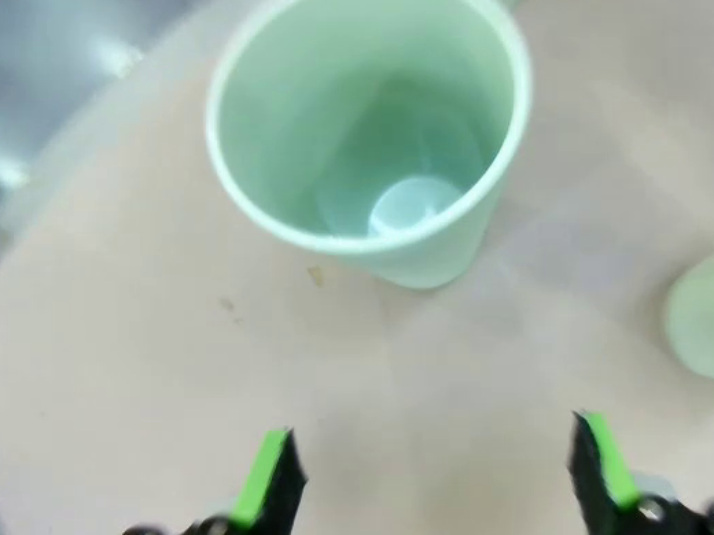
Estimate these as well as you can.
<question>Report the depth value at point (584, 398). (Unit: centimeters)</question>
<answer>It's roughly 24.7 cm from the lens.</answer>
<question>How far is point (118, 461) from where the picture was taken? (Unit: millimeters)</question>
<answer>It's 306 mm away.</answer>
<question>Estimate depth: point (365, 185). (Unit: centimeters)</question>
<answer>About 26.1 cm from the camera.</answer>
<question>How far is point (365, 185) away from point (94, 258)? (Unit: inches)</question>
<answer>Somewhere around 8.6 in.</answer>
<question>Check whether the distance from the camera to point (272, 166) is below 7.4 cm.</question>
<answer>no</answer>
